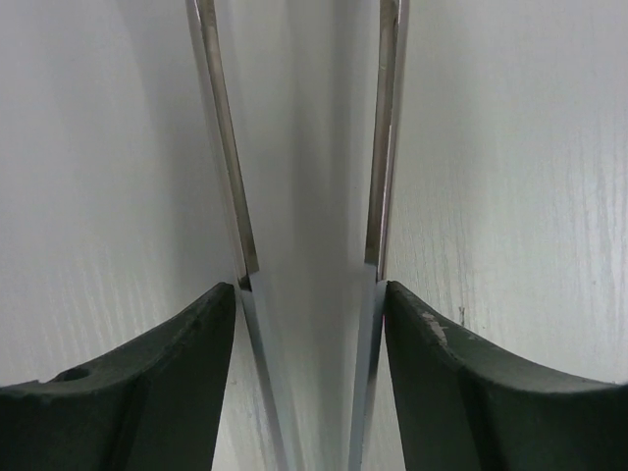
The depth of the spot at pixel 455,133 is 14.7 cm.
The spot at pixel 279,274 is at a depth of 14.9 cm.
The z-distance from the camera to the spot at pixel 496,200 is 15.1 cm.
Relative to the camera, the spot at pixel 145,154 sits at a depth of 14.3 cm.
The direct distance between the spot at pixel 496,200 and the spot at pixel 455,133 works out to 2.8 cm.
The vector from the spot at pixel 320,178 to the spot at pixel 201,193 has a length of 4.1 cm.
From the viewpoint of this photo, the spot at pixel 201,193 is 14.5 cm away.
